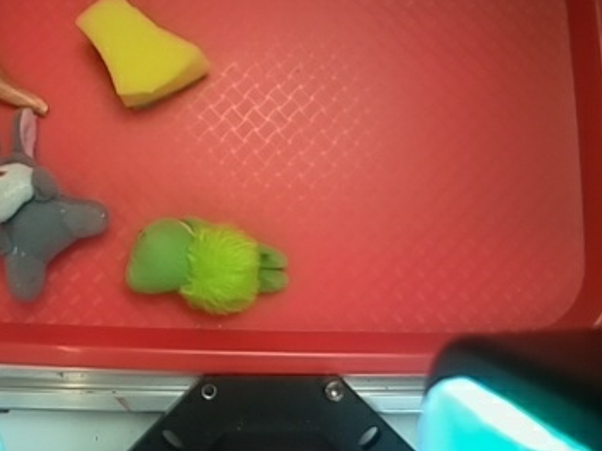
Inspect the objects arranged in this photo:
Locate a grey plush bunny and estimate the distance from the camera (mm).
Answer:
(19, 210), 250 mm

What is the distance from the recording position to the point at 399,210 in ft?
0.982

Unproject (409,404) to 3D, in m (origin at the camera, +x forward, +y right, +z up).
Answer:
(0.294, 0.054, -0.089)

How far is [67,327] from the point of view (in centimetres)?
26.8

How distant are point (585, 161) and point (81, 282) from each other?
272 mm

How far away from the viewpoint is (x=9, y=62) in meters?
0.270

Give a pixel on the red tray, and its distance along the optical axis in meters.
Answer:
(418, 31), 0.305 meters

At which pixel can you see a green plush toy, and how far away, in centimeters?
[207, 263], 25.5 centimeters

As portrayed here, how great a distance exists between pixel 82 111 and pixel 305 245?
0.435ft

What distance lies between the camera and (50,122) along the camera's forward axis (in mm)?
271

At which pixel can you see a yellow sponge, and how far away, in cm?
[139, 57], 26.3 cm

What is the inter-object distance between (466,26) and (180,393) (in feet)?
0.801

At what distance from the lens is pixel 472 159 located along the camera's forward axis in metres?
0.307

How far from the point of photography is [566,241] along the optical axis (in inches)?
12.39

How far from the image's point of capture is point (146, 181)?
278mm

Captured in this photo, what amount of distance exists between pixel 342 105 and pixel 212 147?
7.1 cm

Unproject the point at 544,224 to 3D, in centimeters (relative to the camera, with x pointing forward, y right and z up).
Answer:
(31.3, 12.8, 0.0)

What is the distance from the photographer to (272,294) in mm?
286
